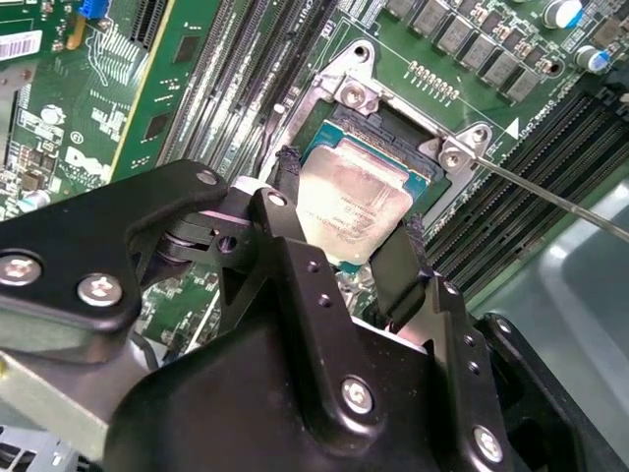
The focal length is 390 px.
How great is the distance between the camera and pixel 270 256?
3.54 inches

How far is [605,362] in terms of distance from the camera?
0.443 feet

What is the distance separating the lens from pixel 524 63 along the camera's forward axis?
0.135 metres

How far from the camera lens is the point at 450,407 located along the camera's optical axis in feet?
0.235

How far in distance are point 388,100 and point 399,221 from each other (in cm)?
4.5

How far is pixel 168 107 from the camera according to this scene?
139 mm

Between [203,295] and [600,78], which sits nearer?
[600,78]

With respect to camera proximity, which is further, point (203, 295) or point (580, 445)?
point (203, 295)

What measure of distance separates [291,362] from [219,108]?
111mm

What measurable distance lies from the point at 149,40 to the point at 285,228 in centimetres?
8.6

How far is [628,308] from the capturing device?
13.7 centimetres

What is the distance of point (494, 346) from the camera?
10.7 centimetres

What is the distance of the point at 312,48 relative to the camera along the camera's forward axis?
137mm

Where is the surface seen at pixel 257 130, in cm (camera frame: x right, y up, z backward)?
(-2.1, 4.1, -15.3)

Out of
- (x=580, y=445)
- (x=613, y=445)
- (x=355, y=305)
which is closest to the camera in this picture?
(x=580, y=445)

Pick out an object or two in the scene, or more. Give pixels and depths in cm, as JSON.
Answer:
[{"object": "chip", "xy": [359, 188], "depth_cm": 14.1}, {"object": "socket", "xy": [383, 127], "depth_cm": 15.0}]

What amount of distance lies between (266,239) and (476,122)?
0.331 feet

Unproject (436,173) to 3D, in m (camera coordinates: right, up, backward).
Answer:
(0.050, 0.024, -0.156)
